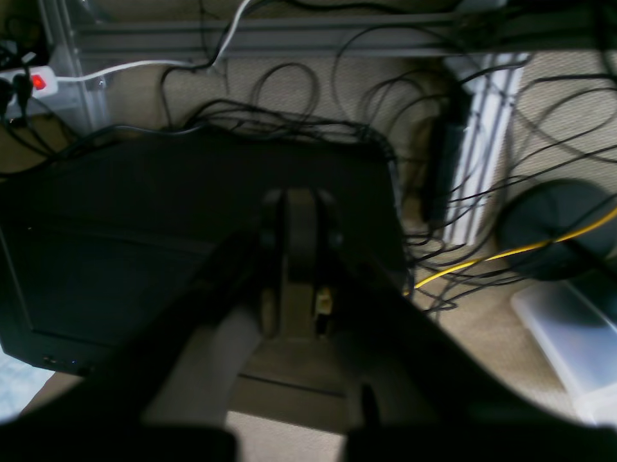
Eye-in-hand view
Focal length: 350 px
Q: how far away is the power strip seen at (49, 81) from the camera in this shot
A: about 61.0 cm
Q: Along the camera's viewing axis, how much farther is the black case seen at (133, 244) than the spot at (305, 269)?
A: about 22.9 cm
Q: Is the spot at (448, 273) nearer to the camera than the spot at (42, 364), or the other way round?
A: the spot at (42, 364)
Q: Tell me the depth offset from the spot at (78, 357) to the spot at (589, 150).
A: about 23.7 cm
